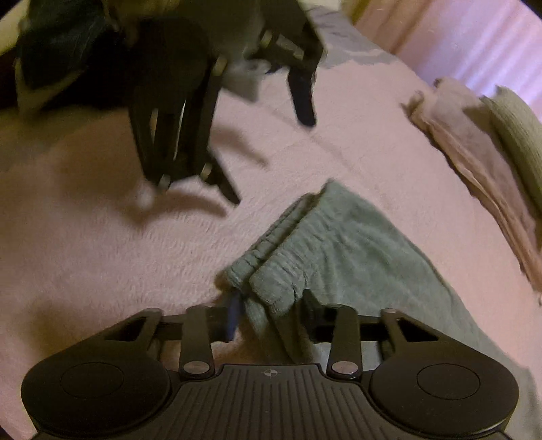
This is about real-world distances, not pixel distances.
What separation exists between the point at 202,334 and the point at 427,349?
0.227 feet

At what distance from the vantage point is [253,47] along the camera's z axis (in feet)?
0.391

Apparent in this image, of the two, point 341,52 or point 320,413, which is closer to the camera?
point 320,413

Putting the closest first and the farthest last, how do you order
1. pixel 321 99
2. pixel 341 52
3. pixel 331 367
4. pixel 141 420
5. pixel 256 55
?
pixel 141 420 < pixel 331 367 < pixel 256 55 < pixel 321 99 < pixel 341 52

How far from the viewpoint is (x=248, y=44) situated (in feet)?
0.378

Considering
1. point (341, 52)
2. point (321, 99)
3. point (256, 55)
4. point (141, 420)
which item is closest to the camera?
point (141, 420)

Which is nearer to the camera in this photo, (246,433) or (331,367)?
(246,433)

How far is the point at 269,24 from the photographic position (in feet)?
0.360

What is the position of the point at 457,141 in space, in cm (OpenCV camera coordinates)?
(46.8, -20.9, 44.1)

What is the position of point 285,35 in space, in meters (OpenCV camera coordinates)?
(0.013, -0.117, 0.118)

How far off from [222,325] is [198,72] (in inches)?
5.00

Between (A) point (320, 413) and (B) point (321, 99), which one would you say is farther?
(B) point (321, 99)

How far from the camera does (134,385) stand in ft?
0.146

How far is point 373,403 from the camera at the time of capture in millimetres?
42

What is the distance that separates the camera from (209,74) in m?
0.117

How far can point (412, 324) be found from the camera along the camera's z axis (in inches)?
2.87

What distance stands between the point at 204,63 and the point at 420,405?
16.5 cm

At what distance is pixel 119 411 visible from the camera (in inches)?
1.40

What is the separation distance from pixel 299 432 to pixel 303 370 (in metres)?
0.021

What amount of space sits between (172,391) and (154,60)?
5.74 inches

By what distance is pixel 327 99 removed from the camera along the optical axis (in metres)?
0.318

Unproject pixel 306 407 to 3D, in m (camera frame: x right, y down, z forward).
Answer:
(0.009, 0.038, 0.043)

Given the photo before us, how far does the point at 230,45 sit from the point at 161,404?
0.511 feet
